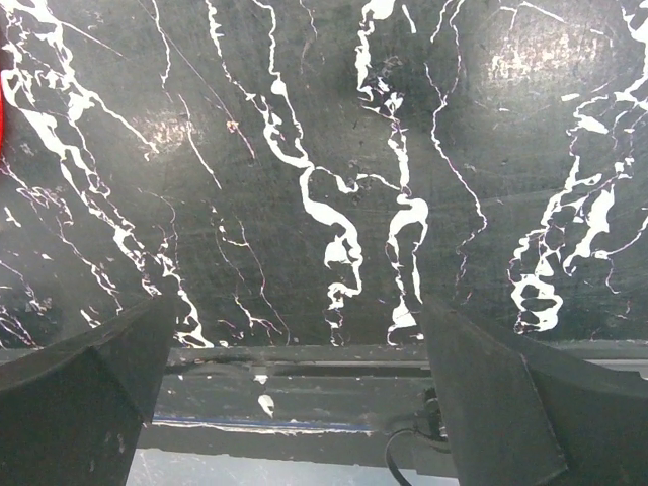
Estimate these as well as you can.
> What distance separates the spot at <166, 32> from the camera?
0.198 metres
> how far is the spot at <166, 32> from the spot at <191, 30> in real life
0.013 metres
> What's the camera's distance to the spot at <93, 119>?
0.231 metres
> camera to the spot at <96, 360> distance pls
0.091 metres
